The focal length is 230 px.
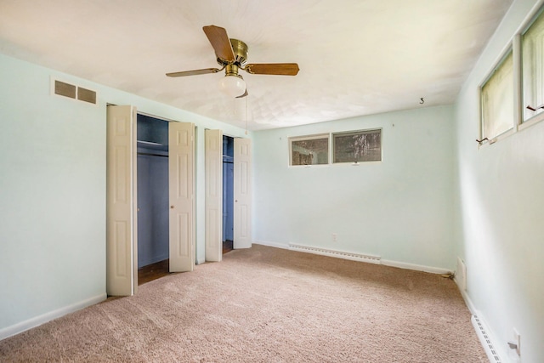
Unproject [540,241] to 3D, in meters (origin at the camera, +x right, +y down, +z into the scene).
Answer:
(1.35, 0.30, 1.18)

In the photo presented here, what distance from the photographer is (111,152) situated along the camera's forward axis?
274 cm

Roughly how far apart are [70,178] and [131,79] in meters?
1.22

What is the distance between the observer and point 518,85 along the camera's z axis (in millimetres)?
1383

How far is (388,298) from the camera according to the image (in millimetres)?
2658

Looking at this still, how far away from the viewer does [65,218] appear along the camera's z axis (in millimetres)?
2385

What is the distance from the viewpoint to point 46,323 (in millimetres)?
2207

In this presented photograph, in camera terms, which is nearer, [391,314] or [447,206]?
[391,314]

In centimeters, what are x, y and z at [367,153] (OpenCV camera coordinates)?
(160, -47, 393)

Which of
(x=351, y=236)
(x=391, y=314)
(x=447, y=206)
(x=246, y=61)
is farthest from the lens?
(x=351, y=236)

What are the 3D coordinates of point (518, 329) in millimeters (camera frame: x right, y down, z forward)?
(1496, 896, 1420)

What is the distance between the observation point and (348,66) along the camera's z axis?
2205mm

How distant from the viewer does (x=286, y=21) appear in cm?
157

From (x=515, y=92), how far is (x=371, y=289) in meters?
2.40

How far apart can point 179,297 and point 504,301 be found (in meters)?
2.91

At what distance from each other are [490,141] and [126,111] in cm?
357

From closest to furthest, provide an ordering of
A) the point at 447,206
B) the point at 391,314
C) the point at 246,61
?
the point at 246,61, the point at 391,314, the point at 447,206

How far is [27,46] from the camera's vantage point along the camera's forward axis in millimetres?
1905

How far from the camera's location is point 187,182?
11.6 feet

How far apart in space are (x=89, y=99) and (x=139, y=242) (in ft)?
7.47

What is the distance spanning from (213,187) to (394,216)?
294cm

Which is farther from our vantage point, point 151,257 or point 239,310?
point 151,257

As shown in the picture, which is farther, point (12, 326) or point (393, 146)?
point (393, 146)
